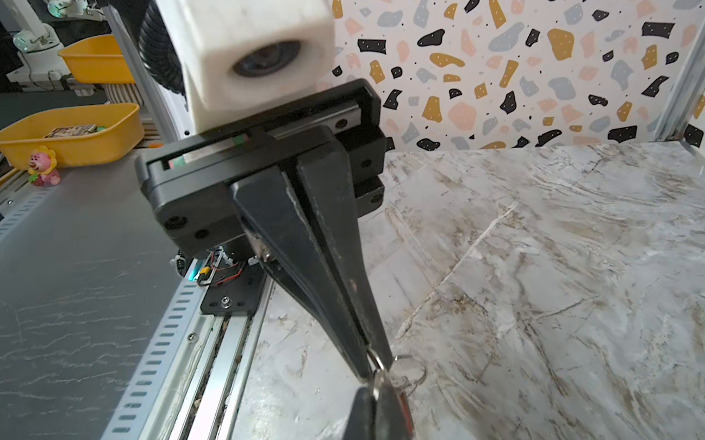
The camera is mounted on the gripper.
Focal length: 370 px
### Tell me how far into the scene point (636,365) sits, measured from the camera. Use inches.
Somewhere near 14.8 inches.

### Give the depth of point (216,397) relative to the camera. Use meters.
About 0.406 meters from the camera.

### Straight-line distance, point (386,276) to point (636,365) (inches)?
They're about 11.3 inches apart.

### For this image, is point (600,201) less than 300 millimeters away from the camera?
no

